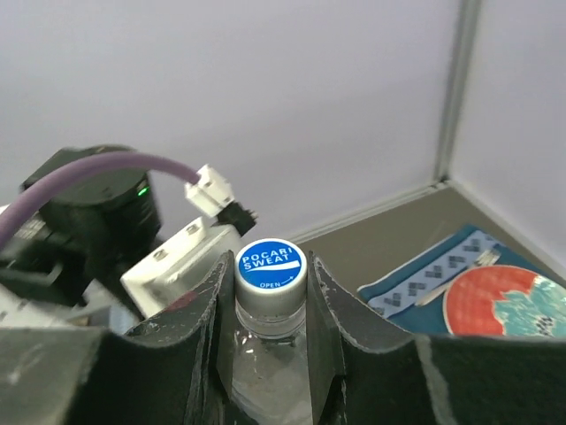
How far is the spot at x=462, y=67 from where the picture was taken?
70.4 cm
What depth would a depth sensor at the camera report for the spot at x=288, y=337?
14.4 cm
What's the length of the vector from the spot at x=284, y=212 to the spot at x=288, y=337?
67.9 cm
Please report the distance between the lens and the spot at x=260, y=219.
81.0 cm
